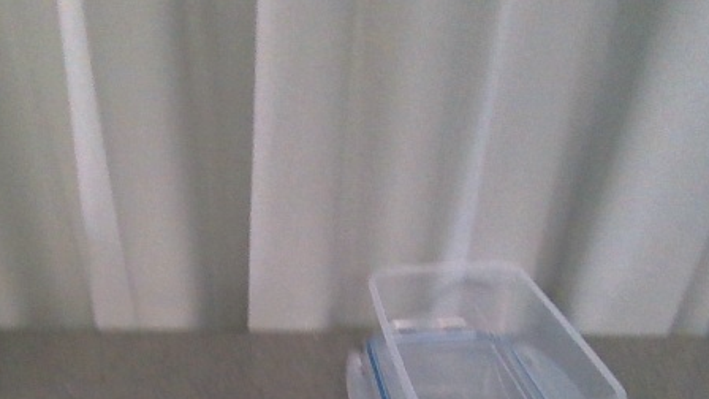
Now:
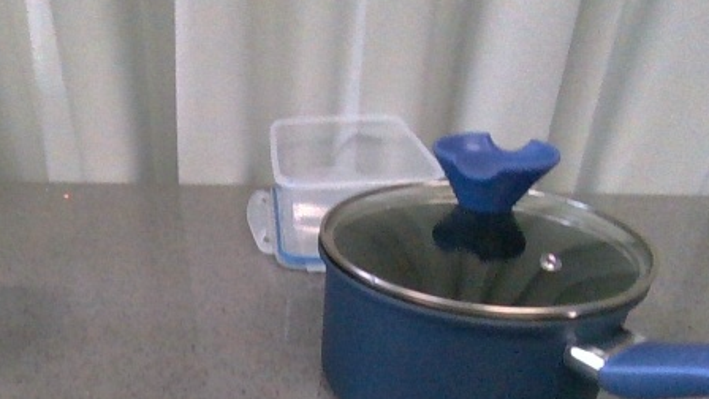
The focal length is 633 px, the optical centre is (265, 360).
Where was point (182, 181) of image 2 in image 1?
[253, 327]
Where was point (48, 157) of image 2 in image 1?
[96, 304]
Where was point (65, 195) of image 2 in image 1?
[120, 356]
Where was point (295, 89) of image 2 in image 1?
[389, 227]
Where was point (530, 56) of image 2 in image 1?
[680, 195]
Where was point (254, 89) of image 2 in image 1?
[341, 230]
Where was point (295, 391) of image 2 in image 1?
out of view
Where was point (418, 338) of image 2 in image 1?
out of view
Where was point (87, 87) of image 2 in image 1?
[145, 233]
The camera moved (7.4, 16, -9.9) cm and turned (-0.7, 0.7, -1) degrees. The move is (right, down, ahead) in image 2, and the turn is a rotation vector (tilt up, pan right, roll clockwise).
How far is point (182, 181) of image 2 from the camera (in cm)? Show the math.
Match in image 1: (253, 327)
Lens distortion: small
Without the rotation = (253, 327) rotated by (0.7, -0.7, 1) degrees = (246, 319)
Disparity in y = 319 − 181 = 138 px
Pixels from centre = 319 − 360 = -41 px
Depth = (focal length × move down − pixels from centre × move ahead) / disparity = (633 × 16 − (-41) × (-9.9)) / 138 = (10128 − 405.9) / 138 = 9722.1 / 138 = 70.5 cm
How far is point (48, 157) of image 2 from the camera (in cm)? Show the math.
Match in image 1: (96, 304)
Lens distortion: small
Without the rotation = (96, 304) rotated by (0.7, -0.7, 1) degrees = (89, 293)
Disparity in y = 293 − 157 = 136 px
Pixels from centre = 293 − 360 = -67 px
Depth = (focal length × move down − pixels from centre × move ahead) / disparity = (633 × 16 − (-67) × (-9.9)) / 136 = (10128 − 663.3) / 136 = 9464.7 / 136 = 69.6 cm
